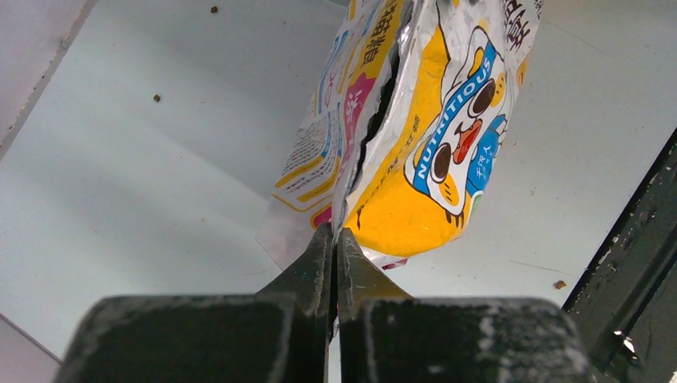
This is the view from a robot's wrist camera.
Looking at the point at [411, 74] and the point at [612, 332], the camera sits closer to the point at [411, 74].
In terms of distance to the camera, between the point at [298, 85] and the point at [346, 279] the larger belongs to the point at [298, 85].
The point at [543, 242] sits 0.384 meters from the camera.
